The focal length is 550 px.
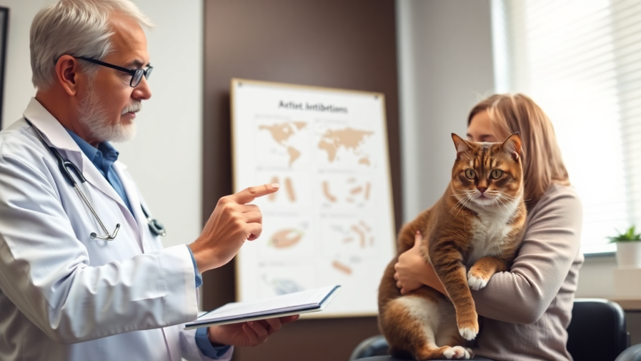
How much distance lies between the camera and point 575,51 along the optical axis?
2.47 metres

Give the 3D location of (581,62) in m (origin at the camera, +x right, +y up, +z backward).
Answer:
(1.16, 0.52, -2.43)

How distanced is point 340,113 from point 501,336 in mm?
1812

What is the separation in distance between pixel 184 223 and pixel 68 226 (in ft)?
5.12

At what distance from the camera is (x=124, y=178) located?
162 centimetres

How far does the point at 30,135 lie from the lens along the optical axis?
4.22ft

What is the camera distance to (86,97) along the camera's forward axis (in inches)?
55.2

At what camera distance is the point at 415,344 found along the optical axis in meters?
1.43

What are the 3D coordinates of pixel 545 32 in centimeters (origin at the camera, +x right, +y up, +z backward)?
(108, 71, -262)

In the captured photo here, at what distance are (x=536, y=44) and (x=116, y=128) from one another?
2069mm

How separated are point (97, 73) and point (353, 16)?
2.09 meters

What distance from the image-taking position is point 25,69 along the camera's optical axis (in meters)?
2.50

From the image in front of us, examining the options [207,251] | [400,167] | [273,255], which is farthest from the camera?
[400,167]

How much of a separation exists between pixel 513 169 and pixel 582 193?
1.25m

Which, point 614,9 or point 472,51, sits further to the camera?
point 472,51

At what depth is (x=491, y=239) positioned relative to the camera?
4.52 ft

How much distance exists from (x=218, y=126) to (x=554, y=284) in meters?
1.93

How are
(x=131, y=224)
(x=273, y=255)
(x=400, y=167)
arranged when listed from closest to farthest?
(x=131, y=224) → (x=273, y=255) → (x=400, y=167)

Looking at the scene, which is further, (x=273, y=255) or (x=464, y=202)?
(x=273, y=255)

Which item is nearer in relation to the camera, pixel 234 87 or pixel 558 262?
pixel 558 262

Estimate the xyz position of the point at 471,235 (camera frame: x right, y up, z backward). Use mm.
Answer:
(379, -139, -1377)

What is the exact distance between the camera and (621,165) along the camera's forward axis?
7.39 feet

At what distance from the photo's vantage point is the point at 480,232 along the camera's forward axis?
54.0 inches
